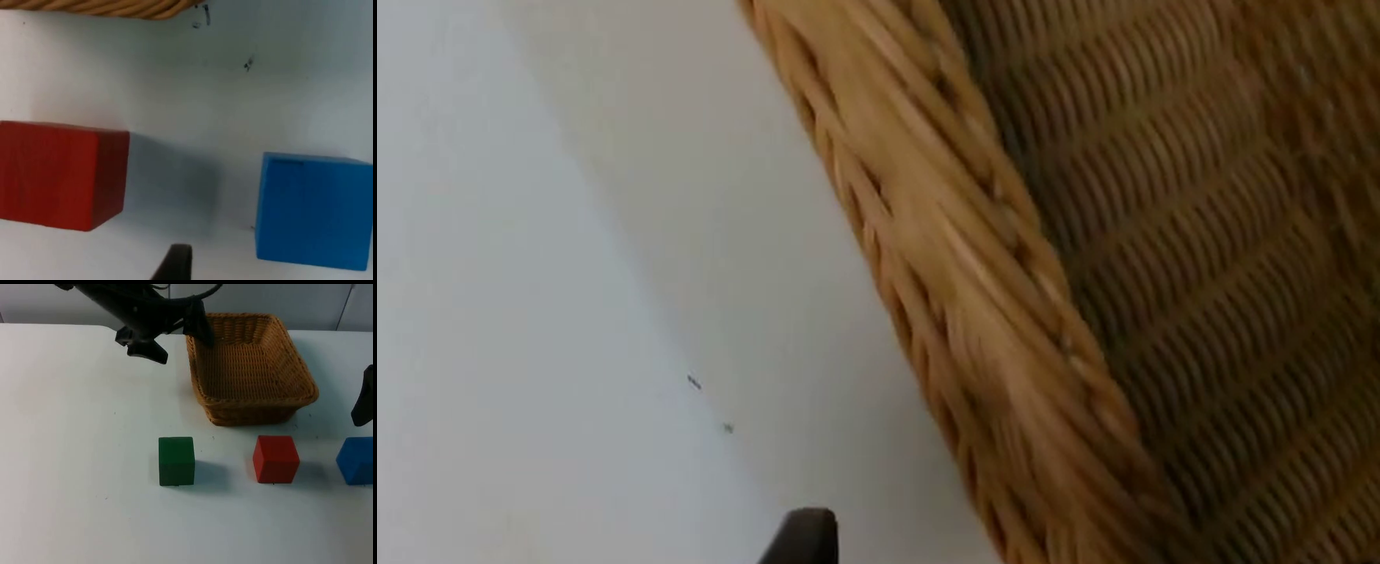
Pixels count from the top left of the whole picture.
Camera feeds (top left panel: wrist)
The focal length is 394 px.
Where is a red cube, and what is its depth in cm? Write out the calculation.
Position in the image: (58, 175)
Edges: (56, 227), (65, 124)
Size in the image = sqrt((65 - 56)^2 + (227 - 124)^2) = 103 px
Real size ≈ 5.0 cm
Distance = focal length * real size / size in the image = 394 * 5.0 / 103 = 19.1 cm
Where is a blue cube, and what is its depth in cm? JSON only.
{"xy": [315, 211], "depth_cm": 17.8}
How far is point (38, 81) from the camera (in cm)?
23.9
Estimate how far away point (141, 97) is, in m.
0.233
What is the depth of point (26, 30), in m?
0.237
